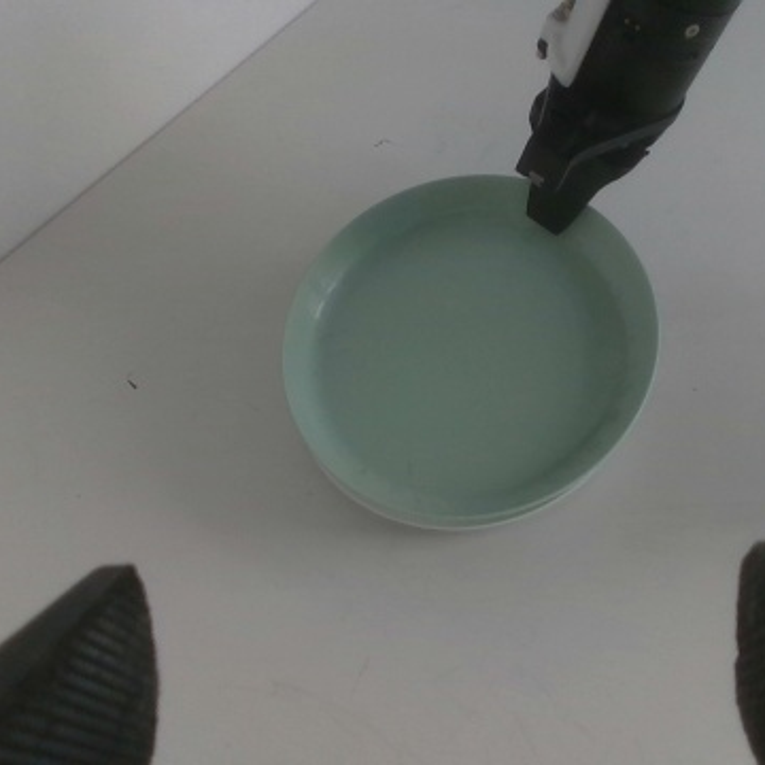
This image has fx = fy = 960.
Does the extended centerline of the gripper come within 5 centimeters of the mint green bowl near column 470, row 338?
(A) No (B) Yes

(A)

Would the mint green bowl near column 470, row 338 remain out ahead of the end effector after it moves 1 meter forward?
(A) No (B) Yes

(A)

